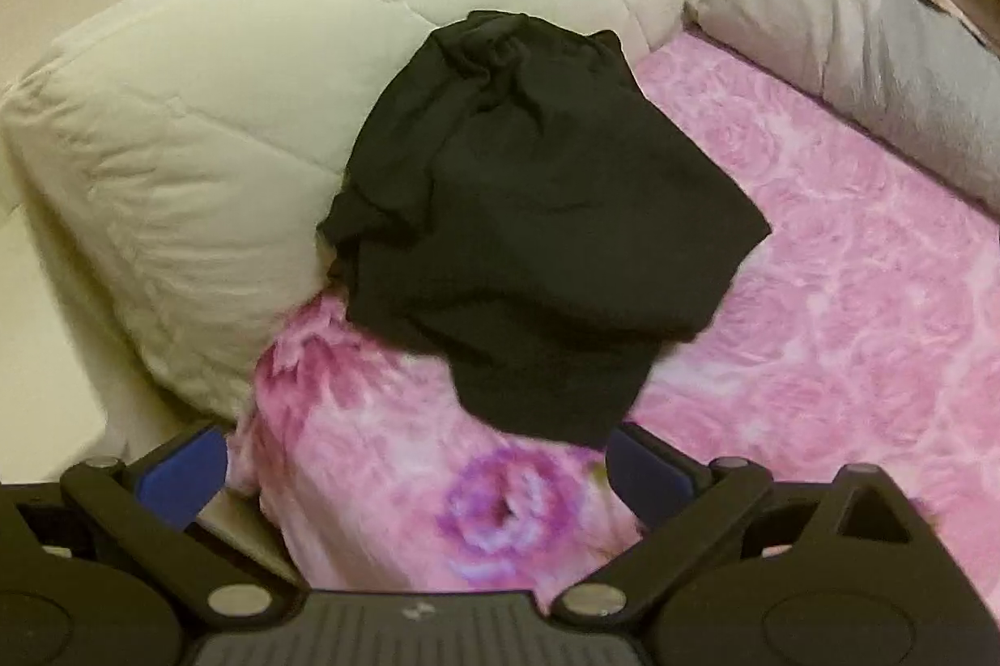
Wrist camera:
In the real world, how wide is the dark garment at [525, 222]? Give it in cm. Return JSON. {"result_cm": 30.6}
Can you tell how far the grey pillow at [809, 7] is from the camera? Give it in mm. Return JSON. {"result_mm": 586}
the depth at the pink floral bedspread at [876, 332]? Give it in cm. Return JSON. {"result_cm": 46.2}
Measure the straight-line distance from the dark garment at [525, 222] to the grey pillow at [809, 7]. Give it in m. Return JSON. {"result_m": 0.540}
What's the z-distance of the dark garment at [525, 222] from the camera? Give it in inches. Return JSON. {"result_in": 16.8}
